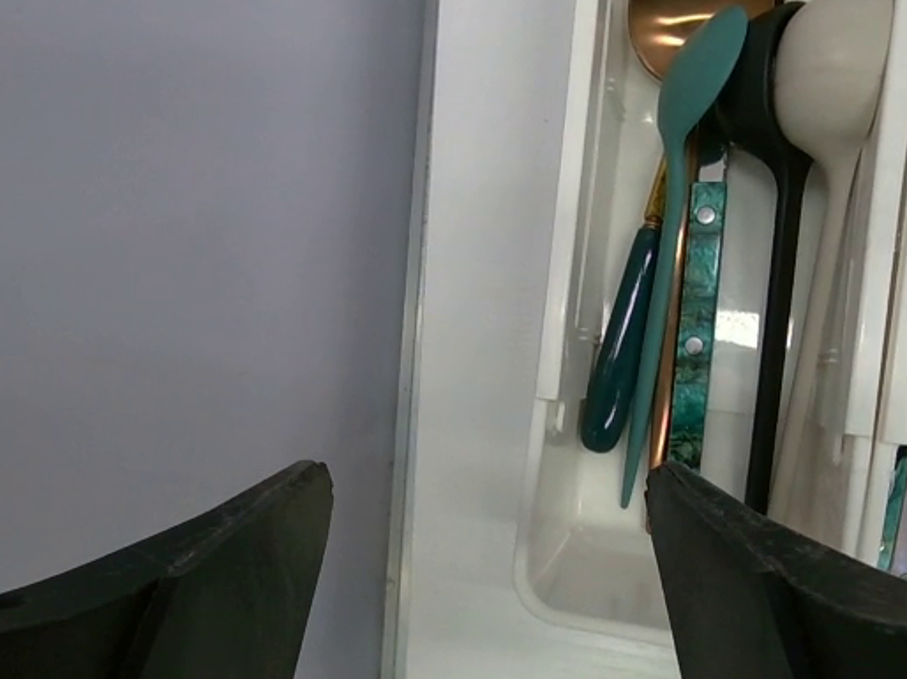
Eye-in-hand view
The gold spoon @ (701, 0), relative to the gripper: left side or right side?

Easy: right.

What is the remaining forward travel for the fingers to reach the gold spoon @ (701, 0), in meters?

Roughly 0.165 m ahead of the tips.

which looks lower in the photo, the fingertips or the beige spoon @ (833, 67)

The fingertips are lower in the photo.

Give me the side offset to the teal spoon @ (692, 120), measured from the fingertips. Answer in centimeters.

It comes to 6.5 cm to the right.

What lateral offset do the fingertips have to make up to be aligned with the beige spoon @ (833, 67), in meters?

About 0.098 m to the right, I think.

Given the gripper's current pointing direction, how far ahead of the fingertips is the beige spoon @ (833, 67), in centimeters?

Approx. 11.3 cm.

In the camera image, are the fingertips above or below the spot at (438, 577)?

In the camera image, the fingertips are above the spot at (438, 577).

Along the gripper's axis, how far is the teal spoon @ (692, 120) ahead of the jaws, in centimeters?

Roughly 12.7 cm ahead of the tips.

